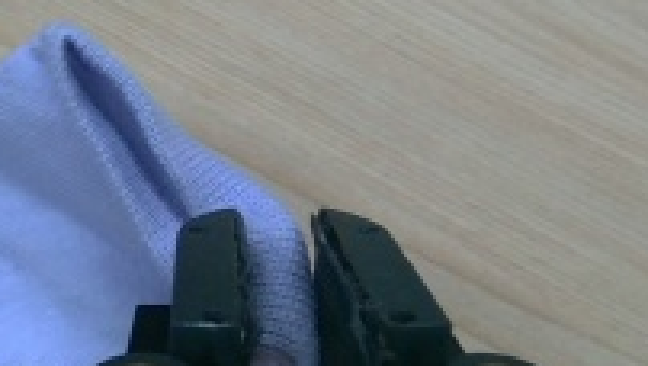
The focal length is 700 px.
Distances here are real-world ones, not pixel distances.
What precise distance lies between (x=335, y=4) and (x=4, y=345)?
0.14m

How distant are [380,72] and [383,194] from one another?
0.04 meters

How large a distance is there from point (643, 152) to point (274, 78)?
0.09 metres

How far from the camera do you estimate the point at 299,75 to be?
190mm

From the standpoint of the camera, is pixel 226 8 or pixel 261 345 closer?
pixel 261 345

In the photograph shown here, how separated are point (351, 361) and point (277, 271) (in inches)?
0.97

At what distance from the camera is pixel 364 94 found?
0.19 metres

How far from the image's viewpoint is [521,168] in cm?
17.5

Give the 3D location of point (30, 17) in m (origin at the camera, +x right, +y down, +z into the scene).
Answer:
(-0.088, -0.050, 0.201)

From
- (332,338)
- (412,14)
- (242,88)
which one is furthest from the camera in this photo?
(412,14)

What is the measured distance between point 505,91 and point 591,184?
1.31 inches

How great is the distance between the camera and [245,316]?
8.1 cm

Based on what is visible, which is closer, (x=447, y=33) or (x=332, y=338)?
(x=332, y=338)

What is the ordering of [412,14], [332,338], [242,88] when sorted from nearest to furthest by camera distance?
[332,338]
[242,88]
[412,14]

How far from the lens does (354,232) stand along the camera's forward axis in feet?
0.33

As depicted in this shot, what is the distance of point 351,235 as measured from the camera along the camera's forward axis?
99 mm

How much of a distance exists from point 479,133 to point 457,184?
0.02 metres

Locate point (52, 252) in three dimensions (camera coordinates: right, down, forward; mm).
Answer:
(-54, 14, 133)

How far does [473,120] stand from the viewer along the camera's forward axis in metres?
0.18

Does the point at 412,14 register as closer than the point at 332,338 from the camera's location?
No

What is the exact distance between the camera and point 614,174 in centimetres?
17.5

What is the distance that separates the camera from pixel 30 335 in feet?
0.40

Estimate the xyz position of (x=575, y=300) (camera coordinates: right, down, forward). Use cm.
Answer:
(5.2, 2.5, 15.4)
